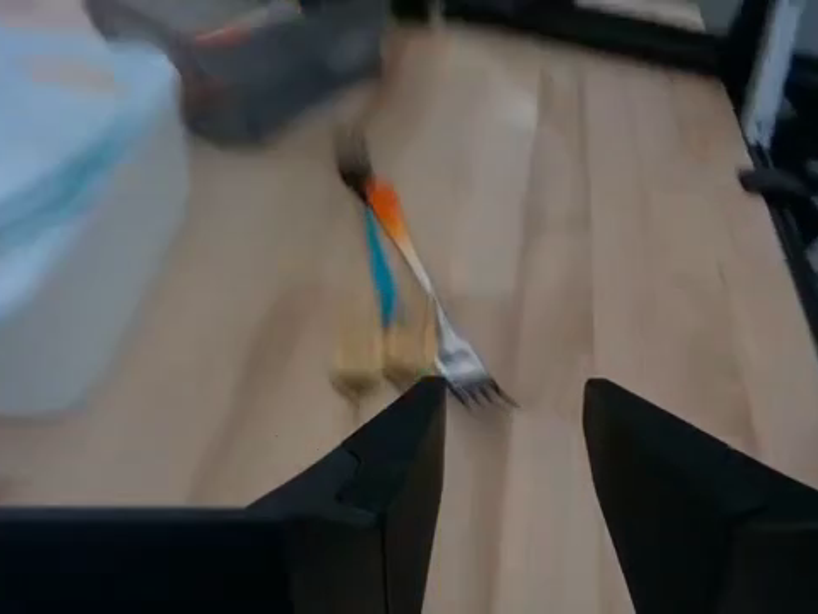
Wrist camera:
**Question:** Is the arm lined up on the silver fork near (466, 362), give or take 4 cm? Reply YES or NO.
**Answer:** NO

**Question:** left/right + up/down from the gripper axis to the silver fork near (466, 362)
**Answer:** left 1.4 cm and down 7.5 cm

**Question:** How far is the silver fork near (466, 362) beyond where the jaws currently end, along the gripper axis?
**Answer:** 18.1 cm

